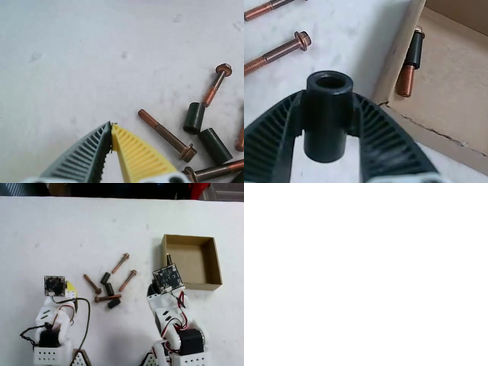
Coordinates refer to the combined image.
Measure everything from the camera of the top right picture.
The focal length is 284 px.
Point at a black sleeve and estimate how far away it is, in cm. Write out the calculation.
Pixel: (328, 127)
Opposite edges: (328, 71), (328, 162)
Span in pixels = 162 - 71 = 91 px
True span ≈ 4.3 cm
Distance = focal length × true span / span in pixels = 284 × 4.3 / 91 = 13.4 cm
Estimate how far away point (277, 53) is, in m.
0.266
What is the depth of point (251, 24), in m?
0.289
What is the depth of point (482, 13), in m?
0.317
